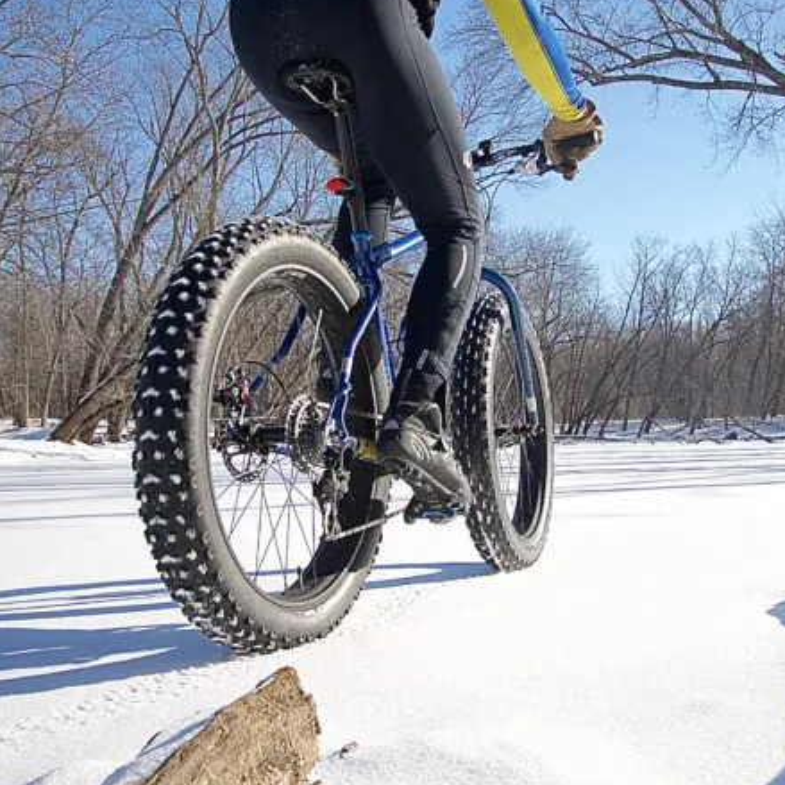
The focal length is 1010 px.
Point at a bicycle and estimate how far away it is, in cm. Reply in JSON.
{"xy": [313, 415], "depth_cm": 211.3}
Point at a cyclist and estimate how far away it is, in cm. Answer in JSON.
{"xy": [381, 29], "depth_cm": 188.5}
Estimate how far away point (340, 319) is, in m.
2.109
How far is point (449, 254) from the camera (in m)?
2.111
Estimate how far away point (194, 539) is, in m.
1.526
